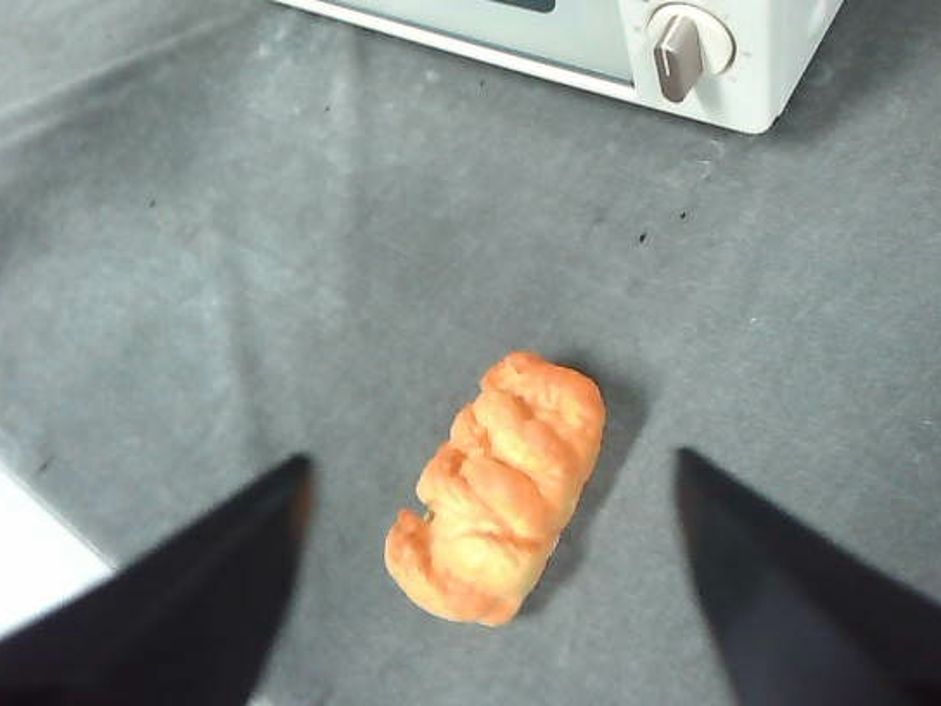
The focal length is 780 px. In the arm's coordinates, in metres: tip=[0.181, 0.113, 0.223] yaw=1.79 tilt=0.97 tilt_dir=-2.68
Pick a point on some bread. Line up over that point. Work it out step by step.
Bread: at (499, 485)
Going straight down, the gripper lands at: (670, 653)
Gap right in the image ≈ -0.052 m
Gap up in the image ≈ 0.054 m
Image right, in the arm's axes = (cos(yaw), sin(yaw)) = (cos(1.79), sin(1.79)) = (-0.217, 0.976)
Image up, in the arm's axes = (-sin(yaw), cos(yaw)) = (-0.976, -0.217)
Move = gap right × image right + gap up × image up = -0.052 × (-0.217, 0.976) + 0.054 × (-0.976, -0.217) = (-0.041, -0.062) m
Goal = tip + move = (0.181, 0.113) + (-0.041, -0.062) = (0.140, 0.051) m
Distance to move = √((-0.041)² + (-0.062)²) = 0.074 m
Lined up to begin with (within 0.02 m)? 0.074 ≥ 0.02, so no
